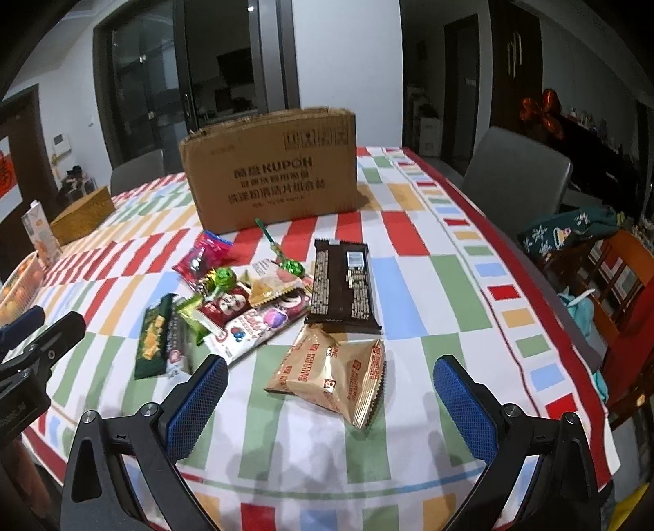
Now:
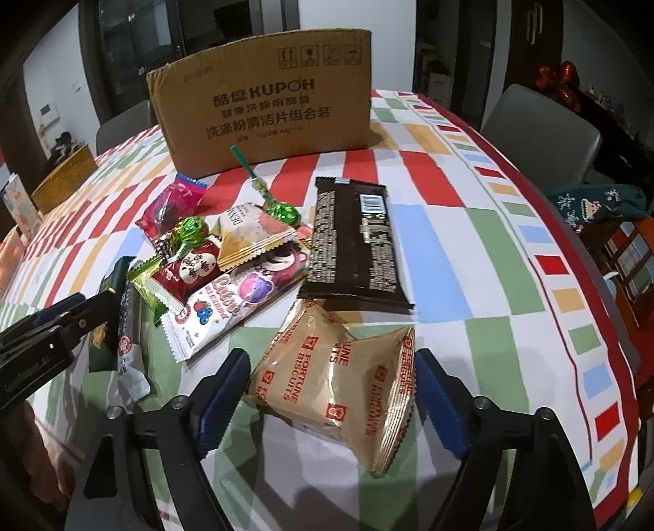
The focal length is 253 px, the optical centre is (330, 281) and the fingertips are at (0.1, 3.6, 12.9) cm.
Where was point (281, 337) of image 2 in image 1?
[294, 346]
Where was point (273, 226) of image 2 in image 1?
[286, 277]
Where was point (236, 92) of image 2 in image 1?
[252, 168]
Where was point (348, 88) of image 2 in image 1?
[337, 165]
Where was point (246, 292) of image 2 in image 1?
[268, 321]
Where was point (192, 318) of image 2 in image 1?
[230, 338]
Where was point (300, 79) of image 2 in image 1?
[301, 158]
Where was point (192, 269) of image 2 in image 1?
[229, 305]
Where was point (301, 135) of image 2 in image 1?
[302, 202]
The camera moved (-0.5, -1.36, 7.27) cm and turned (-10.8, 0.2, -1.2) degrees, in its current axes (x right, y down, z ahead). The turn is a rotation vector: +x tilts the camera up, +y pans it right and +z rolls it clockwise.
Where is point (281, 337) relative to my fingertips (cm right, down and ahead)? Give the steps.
In image 1: (294, 346)
Lens distortion: small
Without the rotation = (294, 346) rotated by (10.8, -0.2, 1.2) degrees = (293, 296)
Shift in y = 296 − 337 = -41 px
Pixels from centre = 296 − 281 = 15 px
Depth = (focal length × move down − pixels from centre × move ahead) / shift = (253 × (-1.36) − 15 × 7.27) / (-41) = (-344.08 − 109.05) / (-41) = -453.13 / (-41) = 11.1 cm
Right of the camera = (x − centre x) × depth / focal length = (281 − 330) × 11.1 / 253 = -2.1 cm
Down from the camera = (y − centre y) × depth / focal length = (337 − 281) × 11.1 / 253 = 2.5 cm
From the fingertips = (right, down, depth) − fingertips = (-2.1, 2.5, 11.1) − (0.1, 3.6, 12.9) = (-2.2, -1.1, -1.8) cm
If I closed now, would that point be between the fingertips? maybe
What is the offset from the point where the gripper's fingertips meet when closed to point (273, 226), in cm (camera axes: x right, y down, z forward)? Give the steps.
In image 1: (286, 277)
Lens distortion: too large to triangulate
Depth by eye ≈ 15.2 cm
Right of the camera ≈ -3.6 cm
Down from the camera ≈ -3.4 cm
From the fingertips = (right, down, depth) − fingertips = (-3.6, -3.4, 15.2) − (0.1, 3.6, 12.9) = (-3.7, -7.0, 2.3) cm
If I closed now, would that point be between the fingertips? no
